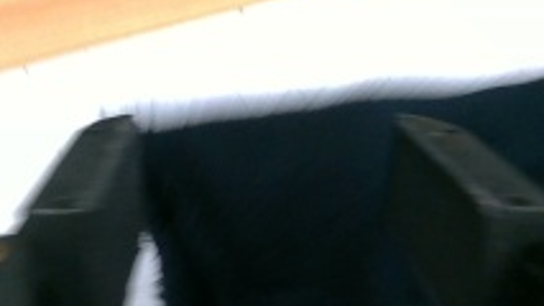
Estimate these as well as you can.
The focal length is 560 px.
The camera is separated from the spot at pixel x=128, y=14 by 33 cm.
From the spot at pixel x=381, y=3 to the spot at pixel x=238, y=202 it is 17 cm.
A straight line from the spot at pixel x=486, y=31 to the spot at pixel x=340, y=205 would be 16 cm long.
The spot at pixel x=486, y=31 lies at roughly 33 cm from the camera.
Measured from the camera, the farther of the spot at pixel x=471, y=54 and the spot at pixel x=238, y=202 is the spot at pixel x=471, y=54.
